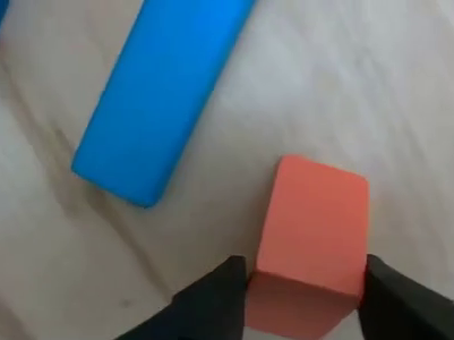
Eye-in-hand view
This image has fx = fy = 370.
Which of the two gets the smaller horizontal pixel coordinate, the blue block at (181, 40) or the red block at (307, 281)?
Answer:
the blue block
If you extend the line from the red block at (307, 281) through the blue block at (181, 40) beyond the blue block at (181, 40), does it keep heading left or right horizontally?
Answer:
left
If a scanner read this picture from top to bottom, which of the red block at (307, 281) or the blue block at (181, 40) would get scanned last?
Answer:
the red block
